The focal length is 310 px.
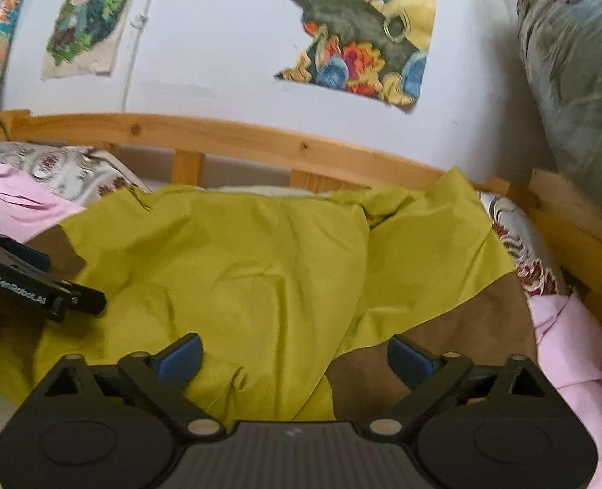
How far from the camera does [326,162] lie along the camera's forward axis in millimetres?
440

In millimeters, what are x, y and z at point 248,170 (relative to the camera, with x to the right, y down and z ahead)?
(-83, -120, 483)

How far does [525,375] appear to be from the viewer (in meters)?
0.067

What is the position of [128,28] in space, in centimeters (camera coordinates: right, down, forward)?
(-33.1, -43.0, 42.8)

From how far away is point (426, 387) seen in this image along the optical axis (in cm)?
6.9

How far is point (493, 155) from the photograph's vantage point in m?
0.475

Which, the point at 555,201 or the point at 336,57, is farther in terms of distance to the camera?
the point at 336,57

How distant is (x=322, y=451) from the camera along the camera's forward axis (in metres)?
0.047

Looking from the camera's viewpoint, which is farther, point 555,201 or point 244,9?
point 244,9

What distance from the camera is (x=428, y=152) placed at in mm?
488

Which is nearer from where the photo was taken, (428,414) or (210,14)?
(428,414)

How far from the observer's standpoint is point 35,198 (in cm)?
30.5

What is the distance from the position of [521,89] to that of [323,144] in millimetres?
411

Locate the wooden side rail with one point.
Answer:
[576,232]

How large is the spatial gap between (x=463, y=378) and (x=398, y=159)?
1.319ft

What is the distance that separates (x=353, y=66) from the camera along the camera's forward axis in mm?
449

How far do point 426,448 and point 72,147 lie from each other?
565 millimetres

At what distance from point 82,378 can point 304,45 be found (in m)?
0.532
